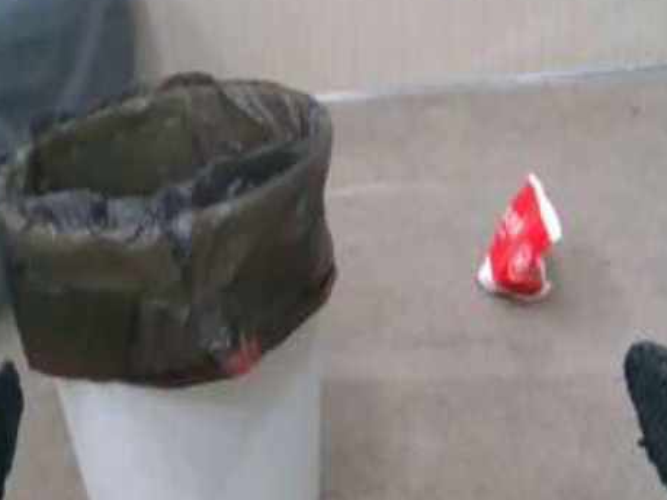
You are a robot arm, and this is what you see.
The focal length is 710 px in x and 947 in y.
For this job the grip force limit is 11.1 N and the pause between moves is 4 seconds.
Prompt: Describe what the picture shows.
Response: A white bin with a dark liner stands on a greyish-beige floor, with a crumpled red and white wrapper lying to its right and dark gripper tips at the edges.

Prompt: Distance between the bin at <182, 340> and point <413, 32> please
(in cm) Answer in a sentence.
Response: Between the bin at <182, 340> and point <413, 32>, the distance is 123.4 centimeters.

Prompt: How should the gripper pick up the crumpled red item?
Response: Pinch it gently across its middle.

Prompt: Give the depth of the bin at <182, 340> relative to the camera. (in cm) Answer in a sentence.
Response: The bin at <182, 340> sits 42.7 centimeters from the camera.

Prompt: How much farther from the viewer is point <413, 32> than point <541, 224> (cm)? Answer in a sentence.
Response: The additional distance from the camera to point <413, 32>, beyond point <541, 224>, is 69.4 centimeters.

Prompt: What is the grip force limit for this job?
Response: 11.1 N

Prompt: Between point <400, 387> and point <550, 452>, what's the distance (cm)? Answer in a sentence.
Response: A string stretched from point <400, 387> to point <550, 452> would measure 15.8 centimeters.

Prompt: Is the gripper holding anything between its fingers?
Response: No, it's empty.

